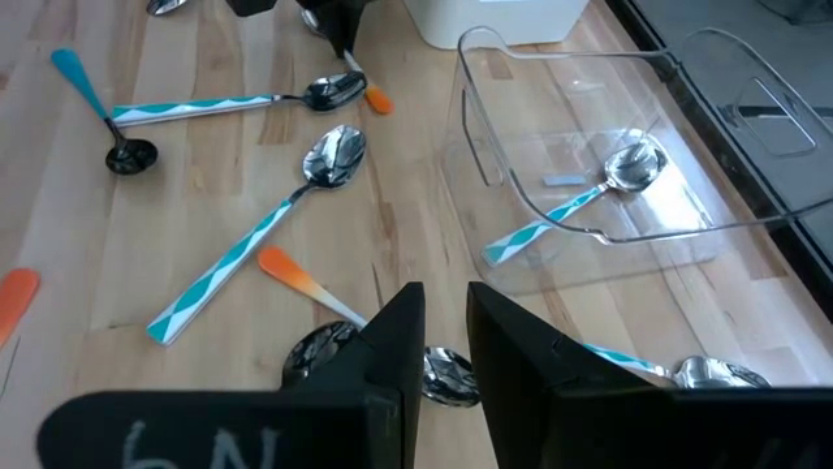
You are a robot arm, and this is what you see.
How far ahead of the fingertips, in the direction they point, is the spoon at (333,156), in mm? Tell me briefly.

225 mm or so.

The spoon at (333,156), relative to the gripper: left side or right side? Tell me briefly.

Hmm, left.

